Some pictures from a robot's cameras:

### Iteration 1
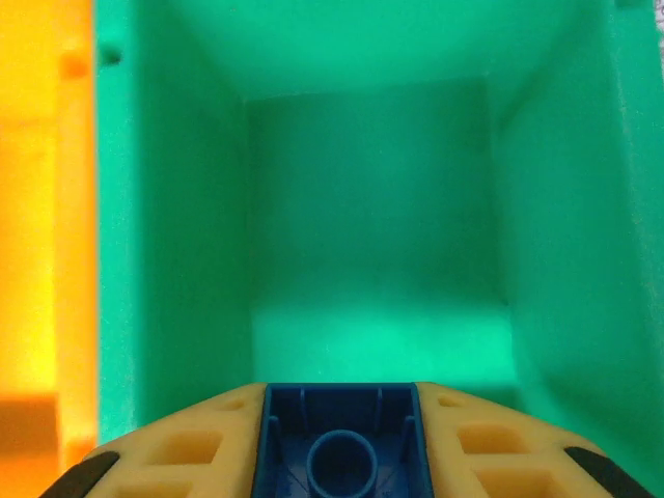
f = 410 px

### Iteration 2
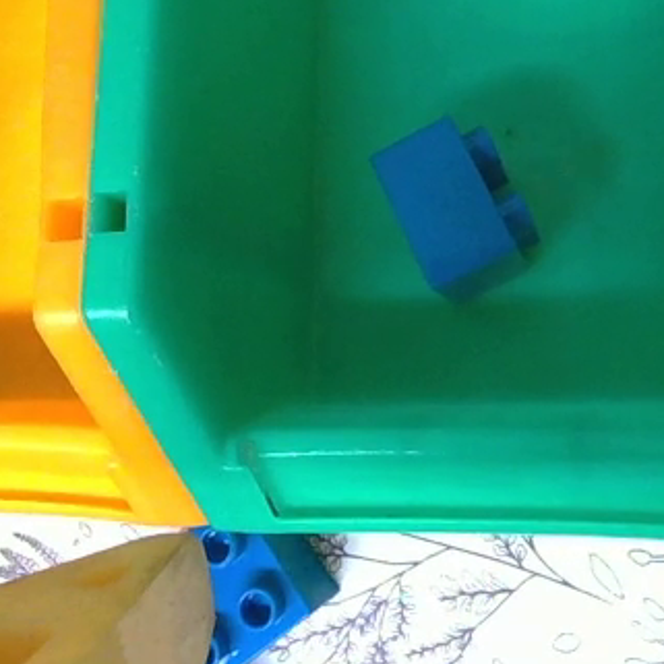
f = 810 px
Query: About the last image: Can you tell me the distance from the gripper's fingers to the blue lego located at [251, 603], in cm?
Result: approx. 10.2 cm
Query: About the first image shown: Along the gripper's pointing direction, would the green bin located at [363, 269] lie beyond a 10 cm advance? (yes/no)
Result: no
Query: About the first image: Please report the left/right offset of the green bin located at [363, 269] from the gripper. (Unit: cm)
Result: 1.0 cm right
